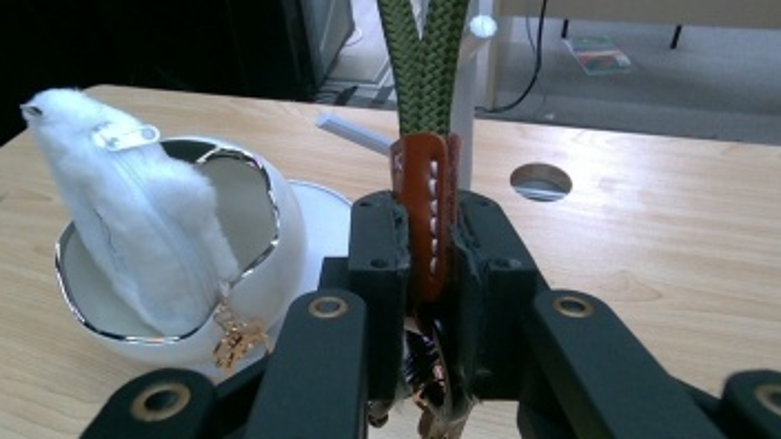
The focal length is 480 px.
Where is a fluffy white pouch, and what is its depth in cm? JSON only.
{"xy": [140, 200], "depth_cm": 19.4}
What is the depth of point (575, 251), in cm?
34.5
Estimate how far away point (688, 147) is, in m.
0.419
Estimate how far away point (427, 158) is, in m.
0.090
